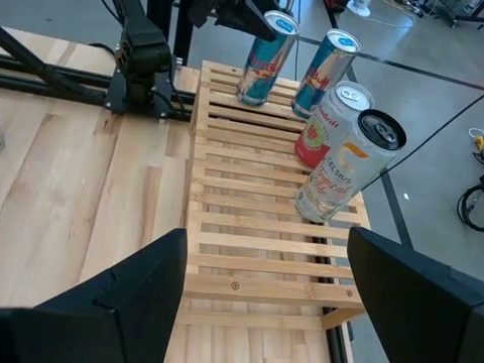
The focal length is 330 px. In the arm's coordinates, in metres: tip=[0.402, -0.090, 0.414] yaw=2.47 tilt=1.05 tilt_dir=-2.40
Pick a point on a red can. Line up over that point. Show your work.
Red can: pixel (347, 100)
Where the gripper would land: below the image
Error right in the image ≈ 0.160 m
Error up in the image ≈ 0.279 m
Image right, in the arm's axes = (cos(yaw), sin(yaw)) = (cos(2.47), sin(2.47)) = (-0.783, 0.622)
Image up, in the arm's axes = (-sin(yaw), cos(yaw)) = (-0.622, -0.783)
Move = error right × image right + error up × image up = 0.160 × (-0.783, 0.622) + 0.279 × (-0.622, -0.783) = (-0.299, -0.119) m
New position = tip + move = (0.402, -0.090) + (-0.299, -0.119) = (0.103, -0.209) m
Length of the move = √((-0.299)² + (-0.119)²) = 0.322 m
Lined up to begin with (within 0.02 m)? 0.322 ≥ 0.02, so no
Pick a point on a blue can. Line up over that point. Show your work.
Blue can: pixel (268, 51)
Where the gripper would land: below the image
Error right in the image ≈ 0.064 m
Error up in the image ≈ 0.363 m
Image right, in the arm's axes = (cos(yaw), sin(yaw)) = (cos(2.47), sin(2.47)) = (-0.783, 0.622)
Image up, in the arm's axes = (-sin(yaw), cos(yaw)) = (-0.622, -0.783)
Move = error right × image right + error up × image up = 0.064 × (-0.783, 0.622) + 0.363 × (-0.622, -0.783) = (-0.276, -0.244) m
New position = tip + move = (0.402, -0.090) + (-0.276, -0.244) = (0.126, -0.334) m
Length of the move = √((-0.276)² + (-0.244)²) = 0.368 m
Lined up to begin with (within 0.02 m)? 0.368 ≥ 0.02, so no
